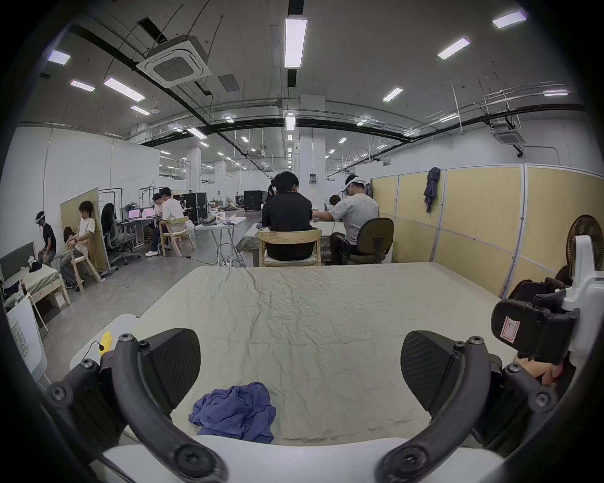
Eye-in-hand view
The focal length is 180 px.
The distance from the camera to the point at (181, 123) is 483.5 cm.
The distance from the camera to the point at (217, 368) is 43.3 cm.
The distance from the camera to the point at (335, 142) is 701.6 cm.
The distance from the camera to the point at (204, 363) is 44.0 cm.
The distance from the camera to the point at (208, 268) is 117.4 cm.
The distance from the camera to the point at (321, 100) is 556.2 cm.
